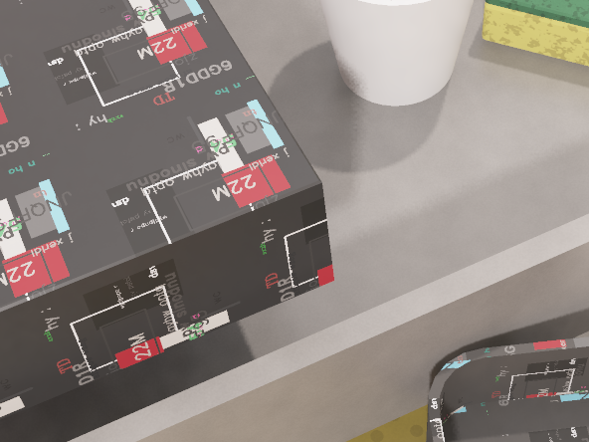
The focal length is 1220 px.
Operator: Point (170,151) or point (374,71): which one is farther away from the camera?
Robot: point (374,71)
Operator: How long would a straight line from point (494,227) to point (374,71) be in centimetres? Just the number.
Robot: 9.0
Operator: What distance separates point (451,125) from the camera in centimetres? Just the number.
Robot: 57.3
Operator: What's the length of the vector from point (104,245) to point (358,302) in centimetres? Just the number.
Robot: 15.8
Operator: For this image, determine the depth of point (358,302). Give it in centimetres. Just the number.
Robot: 52.2
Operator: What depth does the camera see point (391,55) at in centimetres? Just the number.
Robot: 54.4
